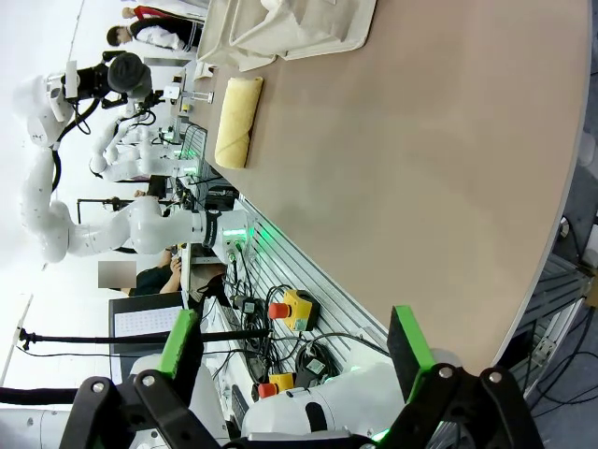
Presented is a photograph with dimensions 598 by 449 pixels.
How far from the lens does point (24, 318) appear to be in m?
3.06

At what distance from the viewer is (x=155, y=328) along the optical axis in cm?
130.1

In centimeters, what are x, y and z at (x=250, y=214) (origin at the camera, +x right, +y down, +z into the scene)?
(-16.6, -5.7, 114.9)

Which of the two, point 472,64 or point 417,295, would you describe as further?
point 417,295

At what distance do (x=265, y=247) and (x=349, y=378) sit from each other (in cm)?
57.4

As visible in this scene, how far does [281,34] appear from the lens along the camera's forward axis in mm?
417

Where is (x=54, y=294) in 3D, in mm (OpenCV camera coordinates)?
(-3280, 843, 3638)

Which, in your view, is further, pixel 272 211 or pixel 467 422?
pixel 272 211

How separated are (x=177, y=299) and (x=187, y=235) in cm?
53.9

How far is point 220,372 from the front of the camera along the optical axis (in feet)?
4.01

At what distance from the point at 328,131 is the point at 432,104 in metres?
0.20

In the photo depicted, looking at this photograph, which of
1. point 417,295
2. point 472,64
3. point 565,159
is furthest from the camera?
point 417,295

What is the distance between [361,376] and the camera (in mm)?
531

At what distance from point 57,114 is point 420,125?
0.71m

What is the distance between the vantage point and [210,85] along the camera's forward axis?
2.04 m

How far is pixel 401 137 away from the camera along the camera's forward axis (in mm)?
349

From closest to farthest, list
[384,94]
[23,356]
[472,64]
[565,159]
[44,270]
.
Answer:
[565,159], [472,64], [384,94], [23,356], [44,270]

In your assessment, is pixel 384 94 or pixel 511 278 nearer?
pixel 511 278

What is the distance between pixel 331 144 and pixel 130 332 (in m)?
1.21

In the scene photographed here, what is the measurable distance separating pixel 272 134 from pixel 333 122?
0.22 m

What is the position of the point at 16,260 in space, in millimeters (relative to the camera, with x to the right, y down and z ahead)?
(-4326, 447, 3844)

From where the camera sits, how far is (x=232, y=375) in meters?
1.12

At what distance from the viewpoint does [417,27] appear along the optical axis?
31.8 centimetres
